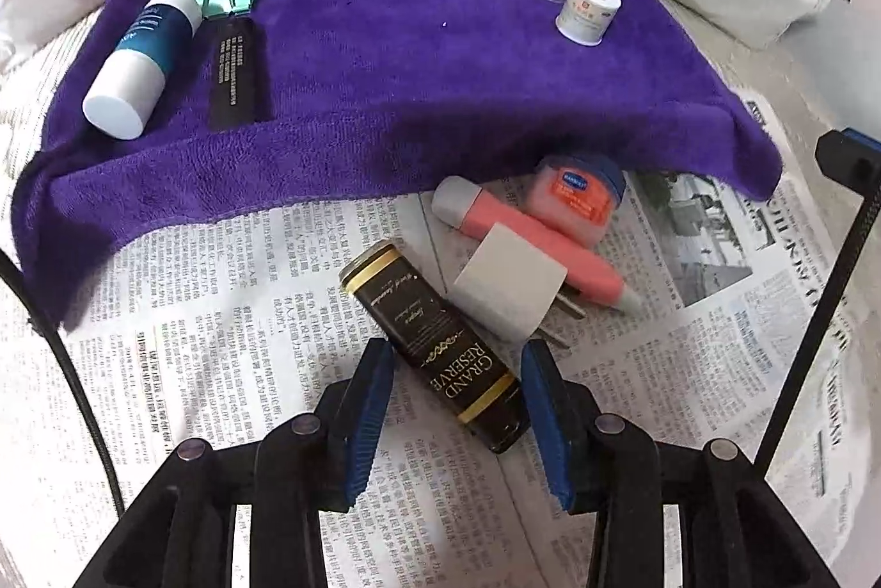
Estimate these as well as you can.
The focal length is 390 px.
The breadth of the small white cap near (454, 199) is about 0.6 inches.
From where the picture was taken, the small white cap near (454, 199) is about 5.4 inches away.
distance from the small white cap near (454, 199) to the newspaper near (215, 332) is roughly 3.9 inches
